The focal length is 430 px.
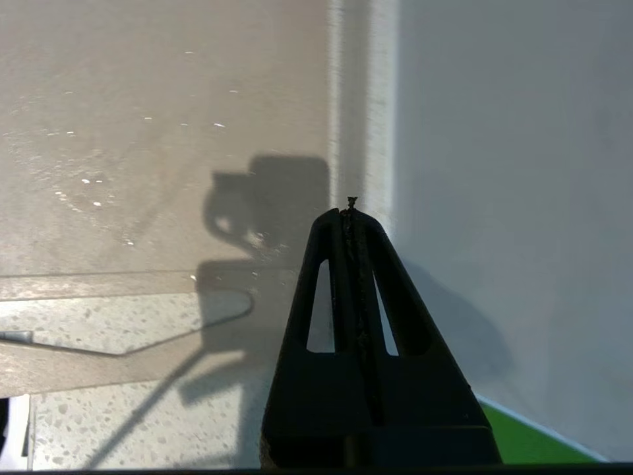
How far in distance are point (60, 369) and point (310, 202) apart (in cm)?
17.9

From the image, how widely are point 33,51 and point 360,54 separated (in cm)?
18.4

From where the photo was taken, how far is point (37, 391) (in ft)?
0.761

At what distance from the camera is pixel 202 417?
0.879ft

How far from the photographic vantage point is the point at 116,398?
24.9 centimetres

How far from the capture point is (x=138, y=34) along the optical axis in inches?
9.54

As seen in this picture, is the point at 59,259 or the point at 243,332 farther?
the point at 243,332

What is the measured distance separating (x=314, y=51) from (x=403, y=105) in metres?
0.082

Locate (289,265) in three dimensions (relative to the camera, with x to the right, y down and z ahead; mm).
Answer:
(-18, 18, 282)

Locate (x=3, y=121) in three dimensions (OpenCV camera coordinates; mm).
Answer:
(-167, -62, 220)

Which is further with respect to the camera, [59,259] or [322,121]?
[322,121]

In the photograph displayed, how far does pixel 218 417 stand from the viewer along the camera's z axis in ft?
0.893

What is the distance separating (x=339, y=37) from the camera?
0.284 meters

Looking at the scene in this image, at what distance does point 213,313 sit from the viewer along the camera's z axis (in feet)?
0.874

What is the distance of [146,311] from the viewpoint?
0.252 m

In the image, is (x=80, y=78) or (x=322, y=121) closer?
(x=80, y=78)

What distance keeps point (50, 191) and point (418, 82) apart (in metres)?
0.209

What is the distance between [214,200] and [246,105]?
63 mm

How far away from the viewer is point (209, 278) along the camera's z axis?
26.4 centimetres

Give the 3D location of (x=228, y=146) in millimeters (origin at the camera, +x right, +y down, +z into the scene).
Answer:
(-55, -57, 264)

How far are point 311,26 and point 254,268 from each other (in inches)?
6.42
